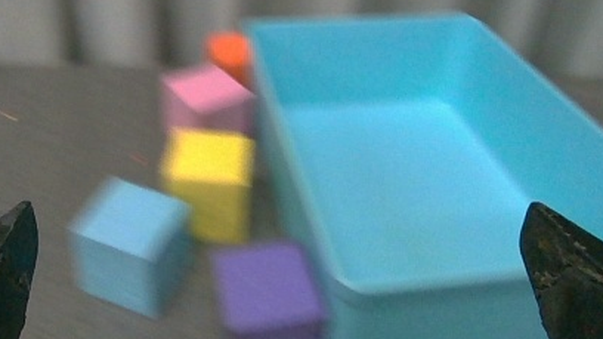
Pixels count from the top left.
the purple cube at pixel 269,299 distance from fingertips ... 270 mm
